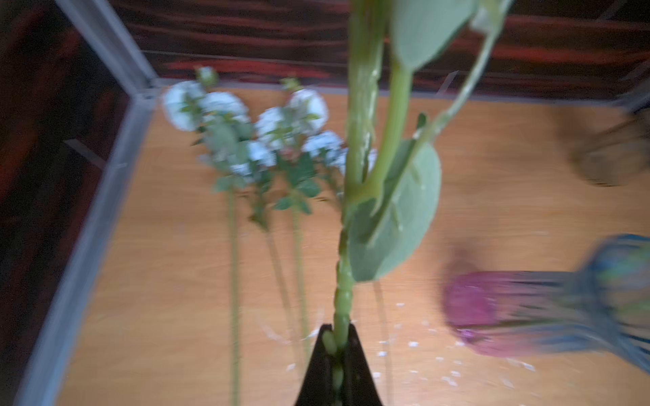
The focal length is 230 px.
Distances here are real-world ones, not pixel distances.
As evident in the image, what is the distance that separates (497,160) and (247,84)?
0.552 m

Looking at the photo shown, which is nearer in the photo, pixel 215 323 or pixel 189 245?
pixel 215 323

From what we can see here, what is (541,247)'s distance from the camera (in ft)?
1.341

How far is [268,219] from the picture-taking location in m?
0.383

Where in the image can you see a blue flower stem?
[343,298]

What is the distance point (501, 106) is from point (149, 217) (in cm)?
75.1

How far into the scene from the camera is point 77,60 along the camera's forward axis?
380 millimetres

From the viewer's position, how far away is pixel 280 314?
1.087 ft

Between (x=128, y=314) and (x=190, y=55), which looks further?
(x=190, y=55)

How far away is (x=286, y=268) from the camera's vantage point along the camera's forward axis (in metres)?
0.356

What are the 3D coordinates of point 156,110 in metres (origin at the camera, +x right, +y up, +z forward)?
(-0.351, 0.177, 0.450)

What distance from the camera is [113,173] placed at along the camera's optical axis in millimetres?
404

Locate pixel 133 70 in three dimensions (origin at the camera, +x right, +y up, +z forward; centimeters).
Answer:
(-40.1, 25.4, 45.6)

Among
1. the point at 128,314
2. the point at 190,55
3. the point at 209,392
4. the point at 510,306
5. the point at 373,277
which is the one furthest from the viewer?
the point at 190,55

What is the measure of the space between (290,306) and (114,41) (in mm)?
546

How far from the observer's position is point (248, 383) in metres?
0.298

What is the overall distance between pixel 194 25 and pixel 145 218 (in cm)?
32.1

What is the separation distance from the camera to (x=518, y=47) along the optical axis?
455mm
